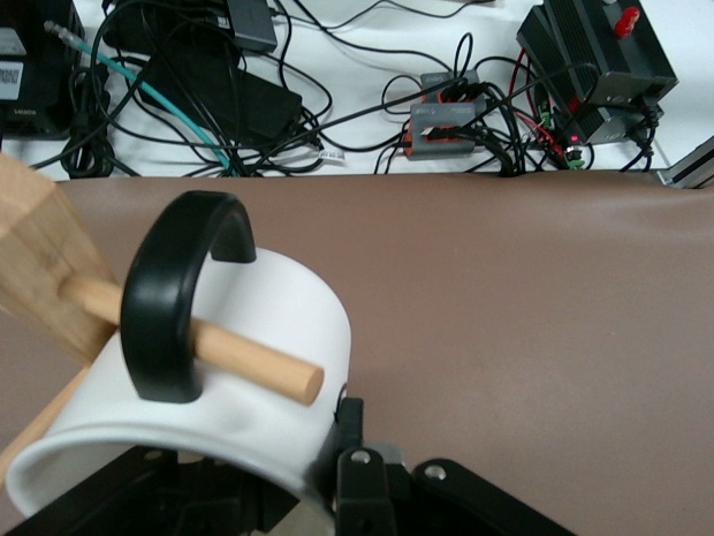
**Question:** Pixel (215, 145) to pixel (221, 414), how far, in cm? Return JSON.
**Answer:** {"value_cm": 44.2}

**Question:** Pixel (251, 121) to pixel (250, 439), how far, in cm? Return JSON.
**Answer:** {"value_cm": 47.9}

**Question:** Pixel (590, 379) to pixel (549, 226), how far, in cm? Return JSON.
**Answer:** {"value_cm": 19.8}

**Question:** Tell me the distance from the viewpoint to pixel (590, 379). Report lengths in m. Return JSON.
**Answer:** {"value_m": 0.498}

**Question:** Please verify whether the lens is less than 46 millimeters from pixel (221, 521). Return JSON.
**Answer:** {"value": false}

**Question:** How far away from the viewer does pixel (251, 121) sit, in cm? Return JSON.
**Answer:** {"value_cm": 52.6}

